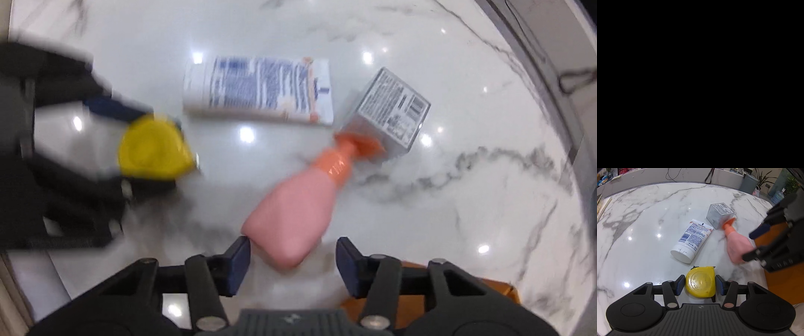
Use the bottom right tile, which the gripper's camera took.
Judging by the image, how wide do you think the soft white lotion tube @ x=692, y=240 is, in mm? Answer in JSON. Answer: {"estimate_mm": 42}
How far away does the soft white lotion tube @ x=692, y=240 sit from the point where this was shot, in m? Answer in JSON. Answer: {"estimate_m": 0.175}
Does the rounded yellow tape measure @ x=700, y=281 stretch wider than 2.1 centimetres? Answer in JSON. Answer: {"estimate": true}
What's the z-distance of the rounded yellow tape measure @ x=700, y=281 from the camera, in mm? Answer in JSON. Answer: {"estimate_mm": 139}
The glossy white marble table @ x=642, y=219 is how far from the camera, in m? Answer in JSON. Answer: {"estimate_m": 0.211}
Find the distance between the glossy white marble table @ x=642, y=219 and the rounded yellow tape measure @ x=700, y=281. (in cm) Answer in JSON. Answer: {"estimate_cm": 21.6}
